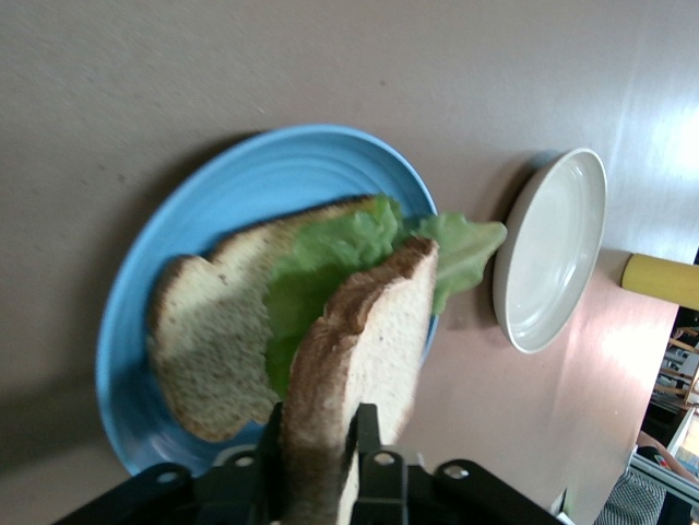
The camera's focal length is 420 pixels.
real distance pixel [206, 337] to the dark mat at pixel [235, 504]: Dark mat not visible
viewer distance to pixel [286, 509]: 5.0 inches
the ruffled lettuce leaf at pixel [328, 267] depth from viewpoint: 7.7 inches
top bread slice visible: Yep
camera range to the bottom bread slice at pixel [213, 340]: 7.3 inches
